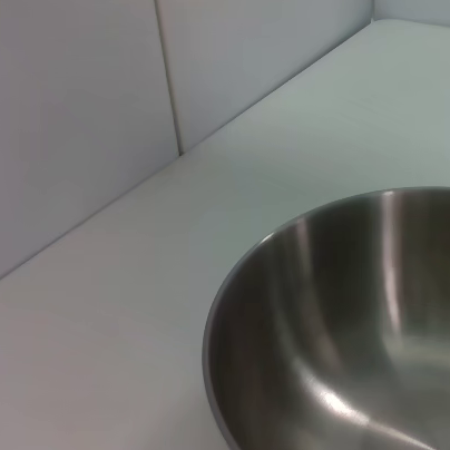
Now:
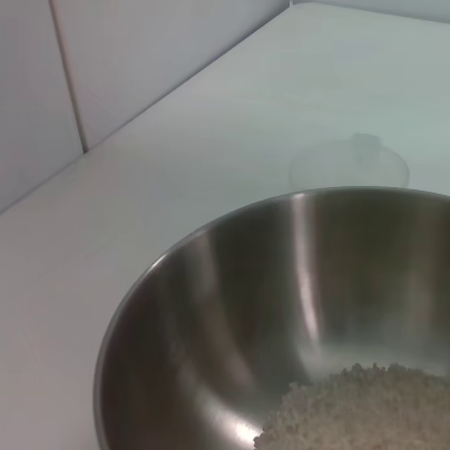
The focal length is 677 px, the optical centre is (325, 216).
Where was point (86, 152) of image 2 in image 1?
[181, 154]
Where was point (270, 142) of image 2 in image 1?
[352, 149]
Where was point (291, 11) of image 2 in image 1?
[374, 27]
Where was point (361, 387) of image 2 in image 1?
[440, 376]
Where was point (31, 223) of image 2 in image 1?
[135, 213]
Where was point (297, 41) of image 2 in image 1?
[378, 58]
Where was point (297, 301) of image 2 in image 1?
[382, 292]
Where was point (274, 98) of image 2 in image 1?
[356, 110]
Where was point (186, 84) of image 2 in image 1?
[273, 94]
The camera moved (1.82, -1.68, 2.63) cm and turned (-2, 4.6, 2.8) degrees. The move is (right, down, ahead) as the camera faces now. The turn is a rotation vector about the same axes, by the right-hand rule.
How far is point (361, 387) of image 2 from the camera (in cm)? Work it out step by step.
In image 1: (440, 376)
Lens distortion: small
With the camera's turn undone = (440, 376) rotated by (2, -4.6, -2.8) degrees = (391, 345)
Shift in y = 345 − 387 = -42 px
Pixels from centre = 345 − 216 = 129 px
Depth = (focal length × move down − pixels from centre × move ahead) ÷ shift = (677 × (-1.68) − 129 × 2.63) ÷ (-42) = (-1137.36 − 339.27) ÷ (-42) = -1476.63 ÷ (-42) = 35.2 cm
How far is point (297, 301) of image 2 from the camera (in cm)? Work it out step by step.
In image 1: (382, 292)
Lens distortion: small
With the camera's turn undone = (382, 292) rotated by (2, -4.6, -2.8) degrees = (330, 266)
Shift in y = 266 − 301 = -35 px
Pixels from centre = 266 − 216 = 50 px
Depth = (focal length × move down − pixels from centre × move ahead) ÷ shift = (677 × (-1.68) − 50 × 2.63) ÷ (-35) = (-1137.36 − 131.5) ÷ (-35) = -1268.86 ÷ (-35) = 36.3 cm
